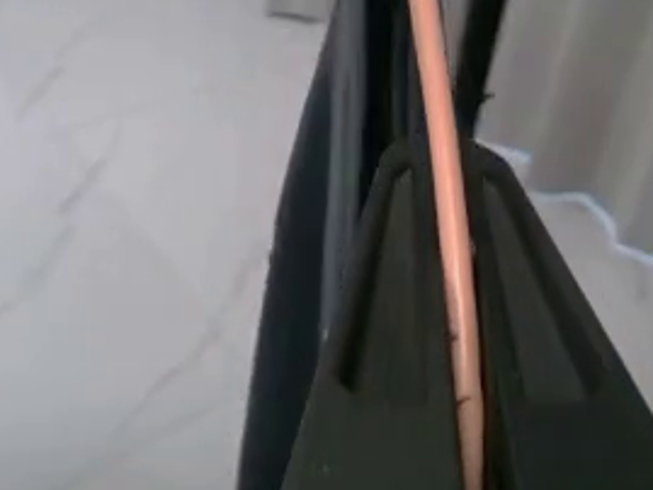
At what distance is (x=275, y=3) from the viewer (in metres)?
2.138

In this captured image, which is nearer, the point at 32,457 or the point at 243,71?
the point at 32,457

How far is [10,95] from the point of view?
1.804m

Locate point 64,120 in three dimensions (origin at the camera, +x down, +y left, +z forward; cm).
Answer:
(-28.1, 57.8, 175.2)

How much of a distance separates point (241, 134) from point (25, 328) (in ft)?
2.123

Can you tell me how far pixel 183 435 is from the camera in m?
1.232

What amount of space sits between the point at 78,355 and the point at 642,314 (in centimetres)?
100.3

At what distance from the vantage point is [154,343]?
1.350 m

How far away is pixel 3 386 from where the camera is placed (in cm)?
125.8

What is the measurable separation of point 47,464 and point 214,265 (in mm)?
459

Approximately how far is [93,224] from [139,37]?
2.308 feet

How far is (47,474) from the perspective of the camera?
1162 millimetres

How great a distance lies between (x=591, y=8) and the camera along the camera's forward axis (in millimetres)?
1404

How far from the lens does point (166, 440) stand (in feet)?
4.013

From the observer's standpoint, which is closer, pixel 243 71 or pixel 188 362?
pixel 188 362

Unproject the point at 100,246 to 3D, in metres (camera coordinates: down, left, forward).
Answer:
(-0.002, 0.419, 1.497)

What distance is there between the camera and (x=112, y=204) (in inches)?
61.98

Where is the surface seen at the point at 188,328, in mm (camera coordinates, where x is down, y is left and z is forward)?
(139, 234, 1375)

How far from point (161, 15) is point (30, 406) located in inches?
48.23

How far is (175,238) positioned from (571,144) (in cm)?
82.4
